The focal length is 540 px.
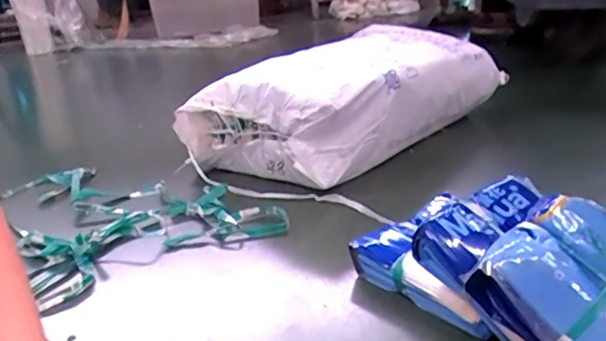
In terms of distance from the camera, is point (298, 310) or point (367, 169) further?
point (367, 169)

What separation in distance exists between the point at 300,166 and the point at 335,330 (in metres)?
0.40

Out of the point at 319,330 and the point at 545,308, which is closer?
the point at 545,308

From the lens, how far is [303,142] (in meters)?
0.99

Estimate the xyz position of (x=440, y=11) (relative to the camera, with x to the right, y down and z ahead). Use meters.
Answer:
(0.701, -0.808, 2.753)

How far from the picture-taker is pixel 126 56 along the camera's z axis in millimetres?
2744

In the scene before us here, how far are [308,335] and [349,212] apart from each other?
343 millimetres

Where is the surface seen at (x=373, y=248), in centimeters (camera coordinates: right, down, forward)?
(9.9, 10.9, 75.5)

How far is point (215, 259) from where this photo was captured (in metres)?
0.88

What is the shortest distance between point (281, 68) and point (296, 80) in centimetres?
8.0

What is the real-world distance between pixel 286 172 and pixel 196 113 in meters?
0.25

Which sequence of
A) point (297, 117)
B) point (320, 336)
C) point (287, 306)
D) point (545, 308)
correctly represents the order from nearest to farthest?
point (545, 308) < point (320, 336) < point (287, 306) < point (297, 117)

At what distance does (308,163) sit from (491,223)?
395mm

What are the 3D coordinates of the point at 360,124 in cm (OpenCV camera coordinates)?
(10.8, -8.7, 101.8)

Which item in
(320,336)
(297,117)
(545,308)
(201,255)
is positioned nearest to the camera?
(545,308)

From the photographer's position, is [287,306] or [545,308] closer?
[545,308]

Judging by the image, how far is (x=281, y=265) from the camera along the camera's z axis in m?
0.86

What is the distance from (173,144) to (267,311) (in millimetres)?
2117

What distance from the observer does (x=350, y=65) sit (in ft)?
3.69

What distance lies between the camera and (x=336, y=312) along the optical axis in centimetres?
71.2

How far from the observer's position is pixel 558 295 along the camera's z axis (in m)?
0.55

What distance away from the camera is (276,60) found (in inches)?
47.47

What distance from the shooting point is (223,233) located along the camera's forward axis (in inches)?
36.70
